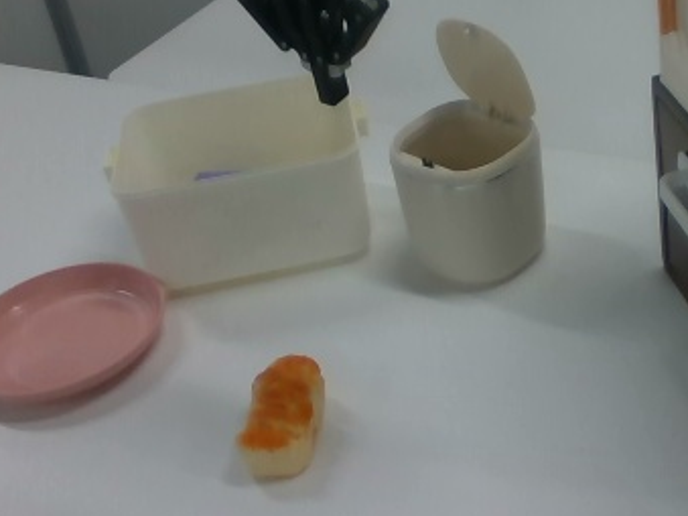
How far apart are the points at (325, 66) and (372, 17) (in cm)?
7.2
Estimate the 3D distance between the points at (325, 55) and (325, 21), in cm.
2.8
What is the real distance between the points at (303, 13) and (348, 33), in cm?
3.6
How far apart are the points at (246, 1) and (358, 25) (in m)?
0.103
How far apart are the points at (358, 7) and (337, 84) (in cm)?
8.3
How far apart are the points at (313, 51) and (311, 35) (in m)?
0.027
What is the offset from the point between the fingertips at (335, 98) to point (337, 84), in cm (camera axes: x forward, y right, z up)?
-2.2, 0.4, 0.9
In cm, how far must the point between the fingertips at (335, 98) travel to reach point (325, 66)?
3.7
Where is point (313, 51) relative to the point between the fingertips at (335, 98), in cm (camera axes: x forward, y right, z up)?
-2.9, -1.3, 3.2
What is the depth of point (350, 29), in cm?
86.7
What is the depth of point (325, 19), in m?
0.878
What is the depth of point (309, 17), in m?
0.875
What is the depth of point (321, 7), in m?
0.871
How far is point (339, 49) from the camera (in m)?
0.885
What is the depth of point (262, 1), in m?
0.911
